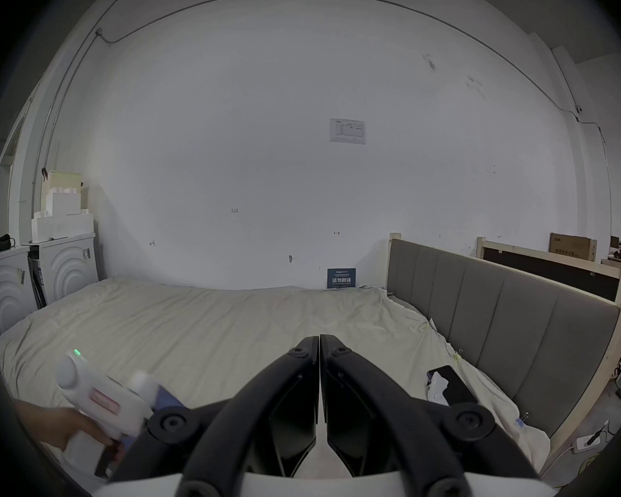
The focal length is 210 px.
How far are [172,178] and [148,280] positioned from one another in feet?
2.42

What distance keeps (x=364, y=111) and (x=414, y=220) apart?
0.78 metres

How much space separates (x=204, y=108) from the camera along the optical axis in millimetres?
1055

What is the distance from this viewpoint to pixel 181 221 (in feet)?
3.80

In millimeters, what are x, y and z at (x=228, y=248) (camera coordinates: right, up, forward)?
(-498, 0, 1196)

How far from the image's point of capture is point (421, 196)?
1.20m

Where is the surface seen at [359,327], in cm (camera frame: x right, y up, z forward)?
(18.0, -29.4, 71.8)

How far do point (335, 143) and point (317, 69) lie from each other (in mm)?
580

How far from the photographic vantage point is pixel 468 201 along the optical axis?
3.979ft

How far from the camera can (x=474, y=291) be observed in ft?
1.49

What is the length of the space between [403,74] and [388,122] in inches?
19.44

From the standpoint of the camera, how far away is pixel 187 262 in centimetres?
119.4

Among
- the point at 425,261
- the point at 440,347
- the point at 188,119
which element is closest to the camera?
the point at 440,347

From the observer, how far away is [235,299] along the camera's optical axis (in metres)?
0.99

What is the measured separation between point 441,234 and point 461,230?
0.648 ft

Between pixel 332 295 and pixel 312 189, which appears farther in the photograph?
pixel 312 189

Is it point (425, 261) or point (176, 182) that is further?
point (176, 182)

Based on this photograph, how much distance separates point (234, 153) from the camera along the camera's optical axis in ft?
3.67

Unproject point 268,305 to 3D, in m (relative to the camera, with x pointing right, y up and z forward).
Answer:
(-0.202, -0.269, 0.951)

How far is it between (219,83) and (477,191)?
2.03m

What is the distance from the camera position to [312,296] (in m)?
1.07

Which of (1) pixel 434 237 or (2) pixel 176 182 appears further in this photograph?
(1) pixel 434 237

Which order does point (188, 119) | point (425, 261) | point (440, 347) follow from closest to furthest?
1. point (440, 347)
2. point (425, 261)
3. point (188, 119)
